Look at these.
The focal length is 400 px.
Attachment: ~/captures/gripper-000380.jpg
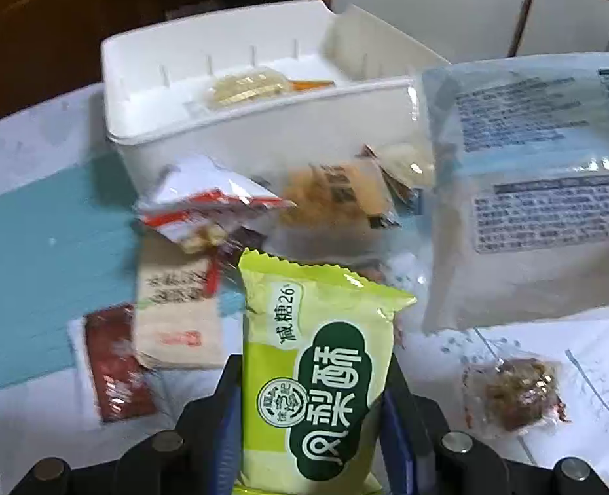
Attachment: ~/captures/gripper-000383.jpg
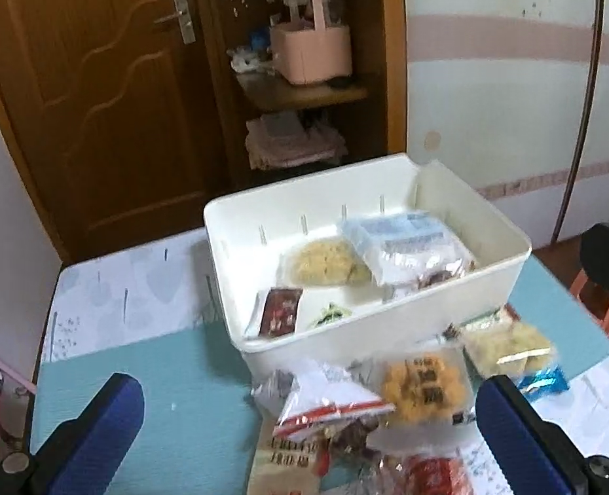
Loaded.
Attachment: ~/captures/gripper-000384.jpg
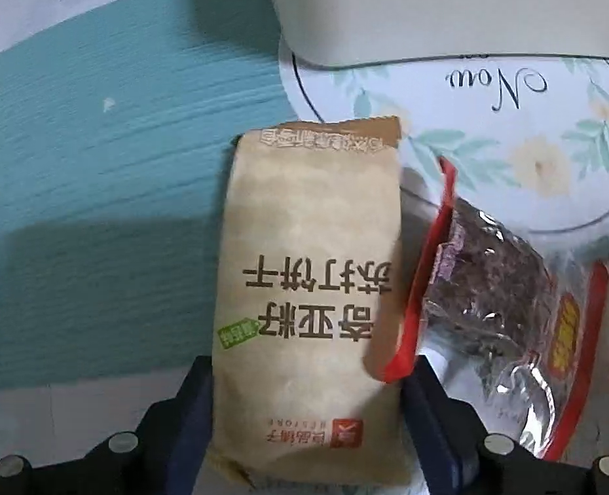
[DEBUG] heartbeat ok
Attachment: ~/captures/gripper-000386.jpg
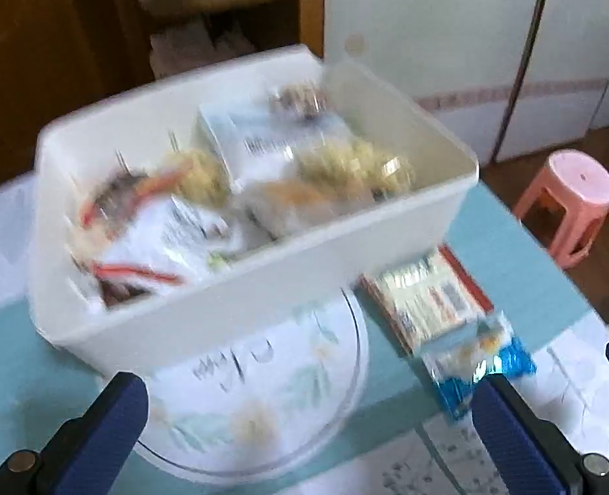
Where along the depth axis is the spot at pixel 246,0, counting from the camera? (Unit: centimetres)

It's about 72.8 centimeters away.

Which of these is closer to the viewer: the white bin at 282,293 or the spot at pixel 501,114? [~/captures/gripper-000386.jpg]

It looks like the white bin at 282,293 is nearer.

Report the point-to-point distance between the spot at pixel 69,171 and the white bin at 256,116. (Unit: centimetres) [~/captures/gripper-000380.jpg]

roughly 22.2 centimeters

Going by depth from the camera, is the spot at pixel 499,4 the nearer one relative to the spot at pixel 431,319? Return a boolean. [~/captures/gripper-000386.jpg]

false

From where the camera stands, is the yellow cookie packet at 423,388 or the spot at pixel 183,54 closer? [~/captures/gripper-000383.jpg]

Closer: the yellow cookie packet at 423,388

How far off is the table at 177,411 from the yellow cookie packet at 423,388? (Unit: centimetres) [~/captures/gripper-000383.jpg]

Just about 23.8 centimeters.

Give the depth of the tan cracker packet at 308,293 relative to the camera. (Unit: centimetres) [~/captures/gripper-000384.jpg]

The depth is 11.8 centimeters.

